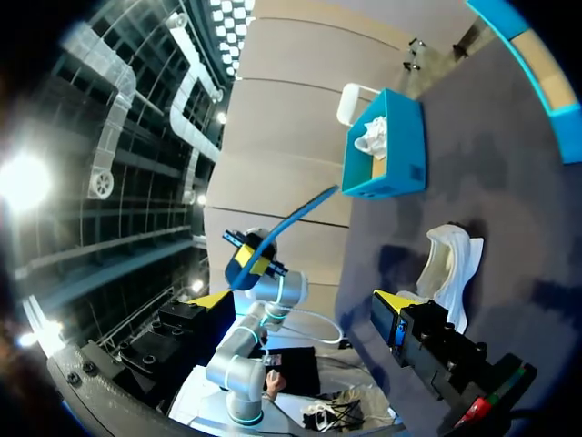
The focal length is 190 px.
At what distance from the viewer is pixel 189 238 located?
5.88m

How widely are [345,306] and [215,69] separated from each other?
7.00 metres

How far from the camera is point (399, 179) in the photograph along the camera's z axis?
438 mm

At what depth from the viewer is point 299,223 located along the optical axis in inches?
70.34

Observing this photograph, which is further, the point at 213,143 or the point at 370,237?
the point at 213,143

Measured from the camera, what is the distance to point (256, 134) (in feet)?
5.85

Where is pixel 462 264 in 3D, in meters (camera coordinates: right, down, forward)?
(0.280, 0.072, 0.248)

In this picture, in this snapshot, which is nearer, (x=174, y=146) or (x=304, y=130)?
(x=304, y=130)

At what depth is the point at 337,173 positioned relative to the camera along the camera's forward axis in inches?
76.24

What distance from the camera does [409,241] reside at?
0.50 m

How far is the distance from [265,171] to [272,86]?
92.4 centimetres

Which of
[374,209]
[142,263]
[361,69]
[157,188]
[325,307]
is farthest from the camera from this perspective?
[157,188]

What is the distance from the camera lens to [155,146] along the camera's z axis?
3567 millimetres

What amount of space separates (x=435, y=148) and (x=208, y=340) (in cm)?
59.1

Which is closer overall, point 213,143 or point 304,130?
point 304,130

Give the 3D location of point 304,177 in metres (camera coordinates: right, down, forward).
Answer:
(0.002, -0.463, 1.862)

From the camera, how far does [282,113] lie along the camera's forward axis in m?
1.73

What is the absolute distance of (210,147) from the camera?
563.0cm

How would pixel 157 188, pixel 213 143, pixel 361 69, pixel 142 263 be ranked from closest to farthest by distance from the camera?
pixel 361 69 < pixel 142 263 < pixel 157 188 < pixel 213 143

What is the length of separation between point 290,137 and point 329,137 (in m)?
0.41

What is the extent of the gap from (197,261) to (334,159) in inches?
254.30

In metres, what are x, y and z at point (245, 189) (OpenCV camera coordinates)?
(-0.550, -0.322, 1.740)

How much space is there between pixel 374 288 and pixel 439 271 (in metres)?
0.37
